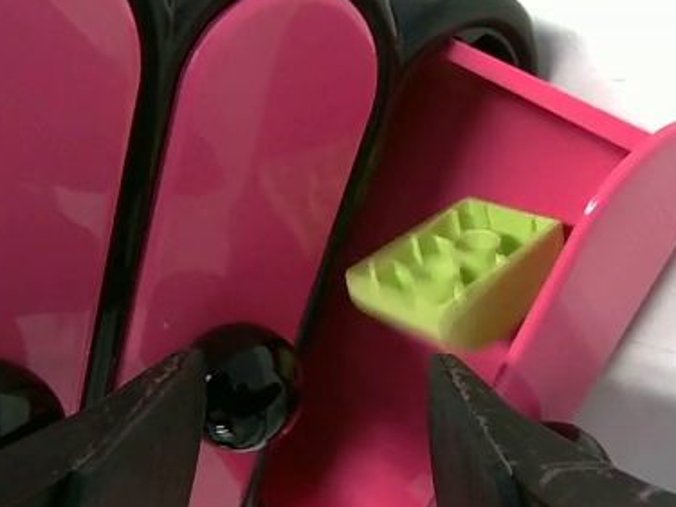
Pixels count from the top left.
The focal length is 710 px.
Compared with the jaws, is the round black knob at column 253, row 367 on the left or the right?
Easy: left.

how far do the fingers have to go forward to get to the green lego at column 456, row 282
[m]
0.012 m forward.

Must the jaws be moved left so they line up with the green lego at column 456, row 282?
nope

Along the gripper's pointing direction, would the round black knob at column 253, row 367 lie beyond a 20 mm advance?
nope

